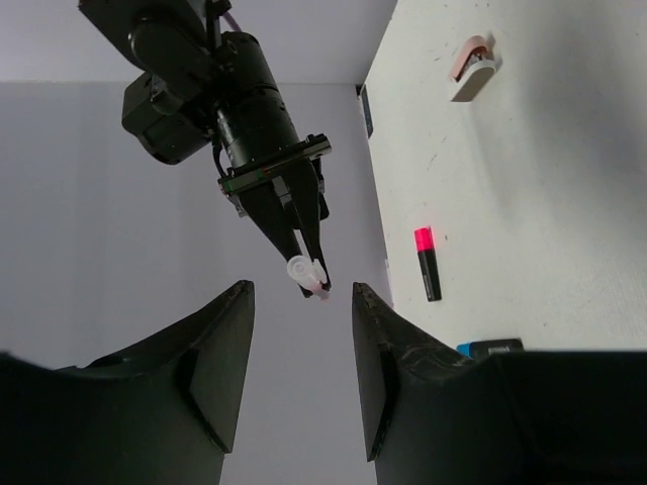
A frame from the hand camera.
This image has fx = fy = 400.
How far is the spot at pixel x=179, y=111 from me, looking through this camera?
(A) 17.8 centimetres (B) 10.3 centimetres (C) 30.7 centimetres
C
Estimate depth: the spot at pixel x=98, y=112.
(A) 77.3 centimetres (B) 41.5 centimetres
A
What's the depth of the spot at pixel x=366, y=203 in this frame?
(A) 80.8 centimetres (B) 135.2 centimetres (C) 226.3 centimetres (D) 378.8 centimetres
A
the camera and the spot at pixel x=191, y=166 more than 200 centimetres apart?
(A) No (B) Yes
A
